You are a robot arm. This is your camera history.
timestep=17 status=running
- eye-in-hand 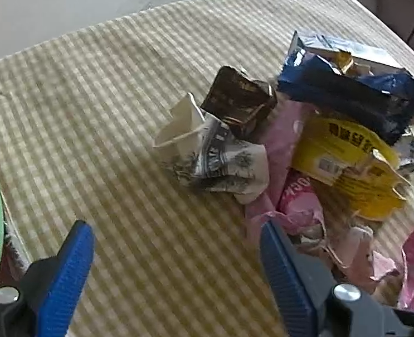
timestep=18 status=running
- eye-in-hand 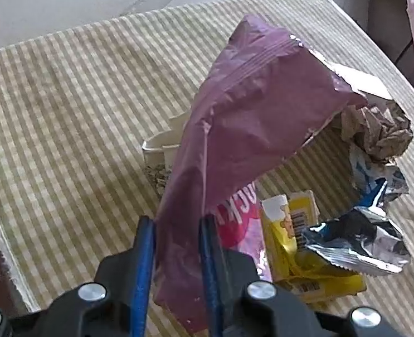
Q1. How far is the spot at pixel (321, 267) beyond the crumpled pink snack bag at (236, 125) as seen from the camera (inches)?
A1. 3.3 inches

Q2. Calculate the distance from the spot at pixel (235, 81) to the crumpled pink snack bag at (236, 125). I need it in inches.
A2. 0.7 inches

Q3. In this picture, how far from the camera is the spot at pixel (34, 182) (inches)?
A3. 8.9 inches

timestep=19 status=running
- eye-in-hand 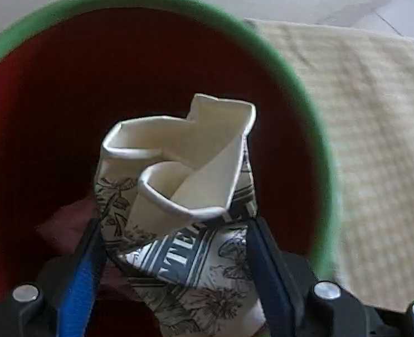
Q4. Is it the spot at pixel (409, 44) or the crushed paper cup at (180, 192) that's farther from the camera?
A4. the spot at pixel (409, 44)

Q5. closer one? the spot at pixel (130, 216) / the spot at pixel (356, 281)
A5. the spot at pixel (130, 216)

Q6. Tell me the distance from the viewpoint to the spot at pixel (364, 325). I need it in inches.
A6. 2.6 inches

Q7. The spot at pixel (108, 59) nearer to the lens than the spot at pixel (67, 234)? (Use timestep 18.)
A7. no

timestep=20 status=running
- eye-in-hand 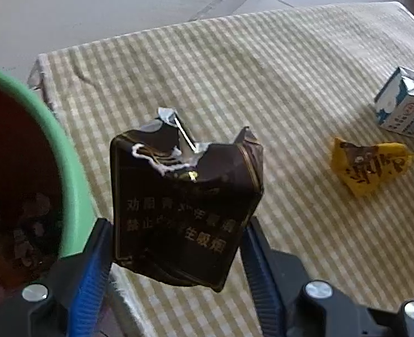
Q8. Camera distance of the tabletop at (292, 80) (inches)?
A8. 11.9 inches

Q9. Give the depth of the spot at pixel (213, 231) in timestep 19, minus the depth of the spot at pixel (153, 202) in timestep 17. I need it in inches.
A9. -5.4 inches

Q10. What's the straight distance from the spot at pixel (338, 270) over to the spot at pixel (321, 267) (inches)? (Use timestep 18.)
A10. 0.5 inches

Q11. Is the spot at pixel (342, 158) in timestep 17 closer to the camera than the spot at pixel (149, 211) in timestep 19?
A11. no

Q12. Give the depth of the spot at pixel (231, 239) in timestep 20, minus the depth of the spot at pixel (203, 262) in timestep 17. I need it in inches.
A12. -4.4 inches

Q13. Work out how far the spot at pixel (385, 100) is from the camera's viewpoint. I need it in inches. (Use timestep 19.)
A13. 10.1 inches

